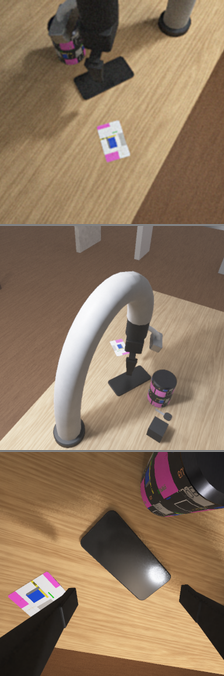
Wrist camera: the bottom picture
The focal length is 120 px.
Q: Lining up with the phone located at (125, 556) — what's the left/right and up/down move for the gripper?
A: Left by 0.1 cm; up by 1.8 cm
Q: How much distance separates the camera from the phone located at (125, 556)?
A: 17.6 cm
